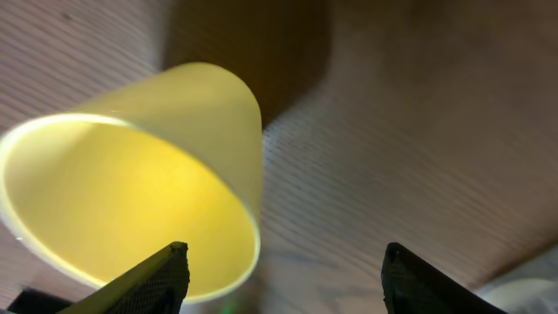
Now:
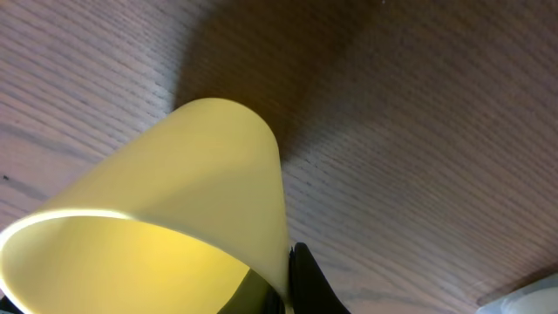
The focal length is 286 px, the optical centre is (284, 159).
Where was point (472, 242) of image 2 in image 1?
[443, 239]
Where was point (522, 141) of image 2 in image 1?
[476, 147]
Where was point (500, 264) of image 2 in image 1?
[471, 260]
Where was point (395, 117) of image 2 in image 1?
[365, 127]
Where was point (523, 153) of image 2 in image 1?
[478, 157]
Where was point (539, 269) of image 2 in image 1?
[506, 264]
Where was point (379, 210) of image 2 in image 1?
[358, 210]
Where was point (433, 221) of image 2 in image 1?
[407, 220]
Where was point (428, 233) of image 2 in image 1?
[403, 230]
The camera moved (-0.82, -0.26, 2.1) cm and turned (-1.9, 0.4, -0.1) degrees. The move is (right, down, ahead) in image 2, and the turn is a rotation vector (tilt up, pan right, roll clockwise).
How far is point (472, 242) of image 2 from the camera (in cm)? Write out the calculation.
Match in image 1: (443, 239)
Lens distortion: small
Without the rotation = (443, 239) rotated by (1.9, -0.4, 0.1) degrees = (439, 229)
Parallax in x = 439 − 472 = -33 px
Pixels from centre = 439 − 284 = 155 px
Depth = (focal length × move right − pixels from centre × move ahead) ÷ parallax = (286 × (-0.82) − 155 × 2.1) ÷ (-33) = (-234.52 − 325.5) ÷ (-33) = -560.02 ÷ (-33) = 17.0 cm
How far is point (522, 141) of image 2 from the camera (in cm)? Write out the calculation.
Match in image 1: (476, 147)
Lens distortion: small
Without the rotation = (476, 147) rotated by (1.9, -0.4, 0.1) degrees = (474, 138)
Parallax in x = 474 − 522 = -48 px
Pixels from centre = 474 − 284 = 190 px
Depth = (focal length × move right − pixels from centre × move ahead) ÷ parallax = (286 × (-0.82) − 190 × 2.1) ÷ (-48) = (-234.52 − 399) ÷ (-48) = -633.52 ÷ (-48) = 13.2 cm
